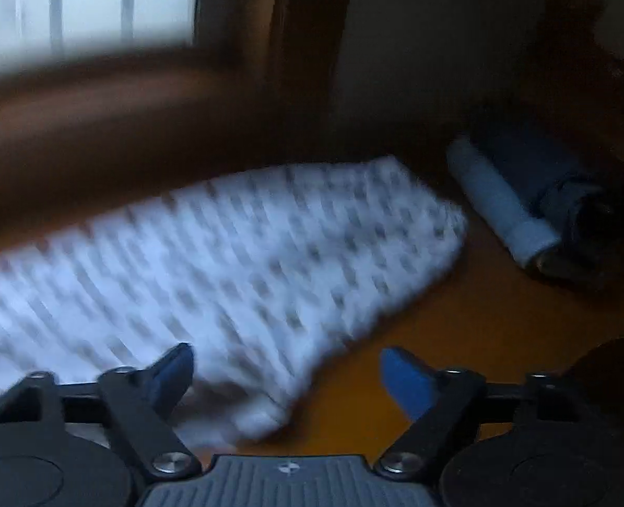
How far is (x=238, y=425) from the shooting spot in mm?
194

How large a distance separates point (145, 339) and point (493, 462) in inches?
8.92

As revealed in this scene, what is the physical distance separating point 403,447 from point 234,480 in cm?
2.9

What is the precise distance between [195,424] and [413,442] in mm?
160

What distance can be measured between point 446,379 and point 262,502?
60mm

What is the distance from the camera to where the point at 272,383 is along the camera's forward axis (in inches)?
8.78

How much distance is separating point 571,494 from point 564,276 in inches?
16.72

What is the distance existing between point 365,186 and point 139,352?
30.2 centimetres

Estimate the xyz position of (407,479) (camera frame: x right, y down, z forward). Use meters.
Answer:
(0.015, 0.035, 0.052)

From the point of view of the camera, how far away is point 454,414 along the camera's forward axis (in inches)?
2.78

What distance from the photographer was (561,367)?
0.966ft

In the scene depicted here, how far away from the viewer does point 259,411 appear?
0.203m

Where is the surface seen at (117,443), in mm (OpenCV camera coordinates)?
(-37, 37, 62)

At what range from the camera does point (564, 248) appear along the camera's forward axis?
1.182 ft

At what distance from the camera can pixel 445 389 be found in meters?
0.084

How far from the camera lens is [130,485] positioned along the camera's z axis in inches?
1.76

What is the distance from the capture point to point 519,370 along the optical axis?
286 mm

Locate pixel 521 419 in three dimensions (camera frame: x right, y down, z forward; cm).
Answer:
(4.3, 3.3, 6.5)
